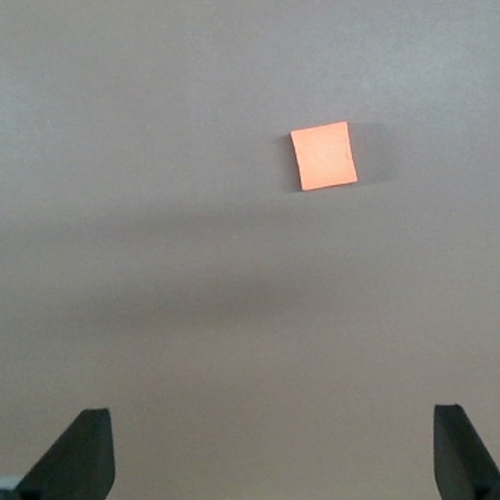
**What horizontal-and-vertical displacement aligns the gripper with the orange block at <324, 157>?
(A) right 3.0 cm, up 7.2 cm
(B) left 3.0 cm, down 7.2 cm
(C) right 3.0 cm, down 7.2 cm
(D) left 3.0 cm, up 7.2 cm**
A

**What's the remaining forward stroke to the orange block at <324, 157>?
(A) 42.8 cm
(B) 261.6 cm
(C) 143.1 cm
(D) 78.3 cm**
A

